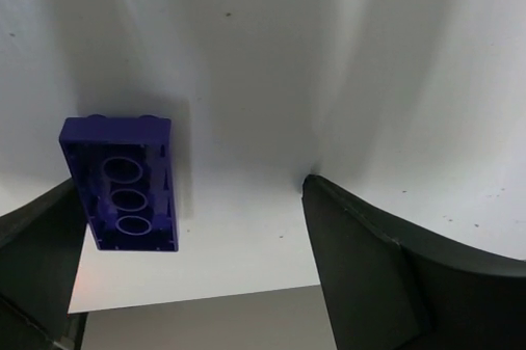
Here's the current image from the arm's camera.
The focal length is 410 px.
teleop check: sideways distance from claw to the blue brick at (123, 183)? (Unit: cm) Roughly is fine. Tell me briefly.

Probably 2 cm left.

